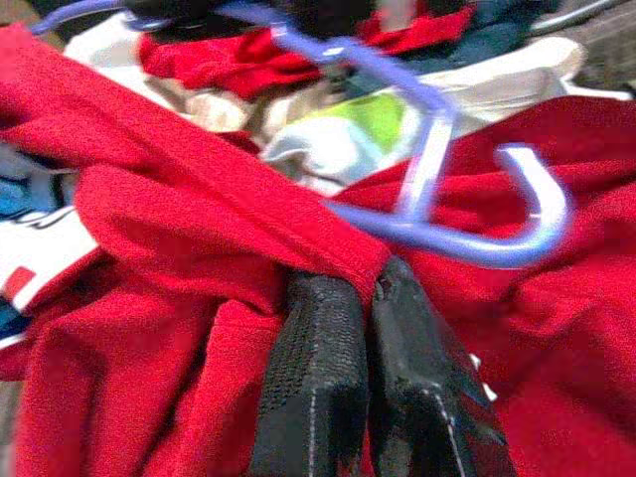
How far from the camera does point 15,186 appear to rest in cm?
13.6

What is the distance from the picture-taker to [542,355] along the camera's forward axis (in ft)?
0.40

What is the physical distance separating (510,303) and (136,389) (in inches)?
4.56

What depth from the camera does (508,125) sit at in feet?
0.55

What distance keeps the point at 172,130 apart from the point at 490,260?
0.08 meters

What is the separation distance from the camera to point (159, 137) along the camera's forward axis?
3.94 inches

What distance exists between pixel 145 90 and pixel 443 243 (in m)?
0.33

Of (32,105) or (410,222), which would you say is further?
(32,105)

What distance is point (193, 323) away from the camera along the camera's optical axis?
0.11m

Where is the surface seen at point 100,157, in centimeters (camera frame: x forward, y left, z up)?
(11.0, 6.1, 2.4)

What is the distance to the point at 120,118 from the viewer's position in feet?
0.35

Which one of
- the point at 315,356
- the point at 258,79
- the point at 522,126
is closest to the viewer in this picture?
the point at 315,356

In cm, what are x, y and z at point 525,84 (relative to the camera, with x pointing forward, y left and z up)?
(20.3, -10.4, 8.1)

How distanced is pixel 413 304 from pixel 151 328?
0.244 feet

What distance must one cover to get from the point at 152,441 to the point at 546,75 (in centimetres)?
23.1

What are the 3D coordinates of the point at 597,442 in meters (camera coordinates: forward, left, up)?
(0.110, -0.076, -0.055)

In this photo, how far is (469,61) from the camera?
10.51 inches

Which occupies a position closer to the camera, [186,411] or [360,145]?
[186,411]

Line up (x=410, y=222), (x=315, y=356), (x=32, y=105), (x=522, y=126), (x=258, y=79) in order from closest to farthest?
1. (x=315, y=356)
2. (x=410, y=222)
3. (x=32, y=105)
4. (x=522, y=126)
5. (x=258, y=79)

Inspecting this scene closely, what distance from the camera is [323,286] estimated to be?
0.238 feet

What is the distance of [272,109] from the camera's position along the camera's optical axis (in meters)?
0.29

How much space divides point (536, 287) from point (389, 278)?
0.242ft

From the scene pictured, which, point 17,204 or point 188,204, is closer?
point 188,204
